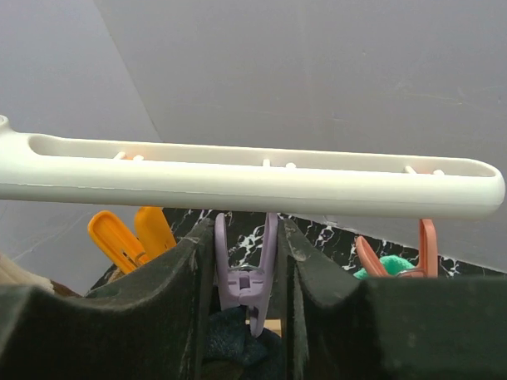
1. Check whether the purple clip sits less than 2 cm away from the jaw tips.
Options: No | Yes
No
